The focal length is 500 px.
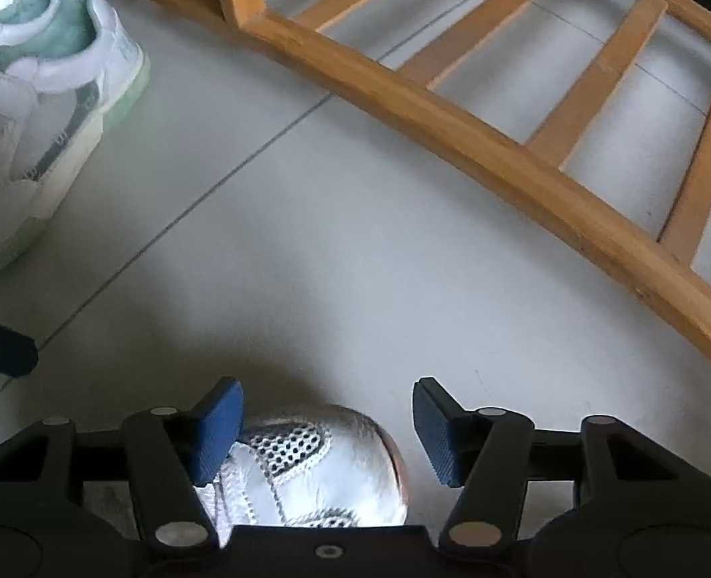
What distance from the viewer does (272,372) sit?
206mm

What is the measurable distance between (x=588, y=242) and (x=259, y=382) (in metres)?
0.141

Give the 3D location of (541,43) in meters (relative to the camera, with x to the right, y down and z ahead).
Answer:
(0.122, -0.156, 0.279)

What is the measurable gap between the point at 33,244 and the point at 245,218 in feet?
0.420

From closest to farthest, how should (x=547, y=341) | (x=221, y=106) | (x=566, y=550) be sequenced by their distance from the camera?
(x=566, y=550) → (x=547, y=341) → (x=221, y=106)

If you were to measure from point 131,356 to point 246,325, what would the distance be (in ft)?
0.184

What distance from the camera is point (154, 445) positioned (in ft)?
0.261

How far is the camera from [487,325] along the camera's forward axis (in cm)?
20.9

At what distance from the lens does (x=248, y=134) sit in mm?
258

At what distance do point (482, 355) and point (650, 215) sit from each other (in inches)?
4.71

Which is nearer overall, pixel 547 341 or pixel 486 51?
pixel 547 341

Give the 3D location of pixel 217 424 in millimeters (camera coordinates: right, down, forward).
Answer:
(-30, 31, 106)

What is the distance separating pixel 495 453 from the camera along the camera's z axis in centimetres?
8.0

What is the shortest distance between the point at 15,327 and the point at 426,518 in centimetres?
22.1

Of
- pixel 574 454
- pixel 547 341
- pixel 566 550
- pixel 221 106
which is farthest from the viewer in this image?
pixel 221 106

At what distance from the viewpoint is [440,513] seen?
0.178 m

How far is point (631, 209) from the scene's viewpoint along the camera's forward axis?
22.7 cm

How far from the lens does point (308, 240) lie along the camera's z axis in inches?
9.04

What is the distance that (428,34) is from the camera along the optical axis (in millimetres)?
283

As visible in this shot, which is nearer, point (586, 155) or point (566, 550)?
point (566, 550)

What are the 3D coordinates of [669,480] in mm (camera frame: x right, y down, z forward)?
(50, 30, 64)

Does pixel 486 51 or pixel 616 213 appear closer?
pixel 616 213

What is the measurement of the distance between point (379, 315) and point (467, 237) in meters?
0.056
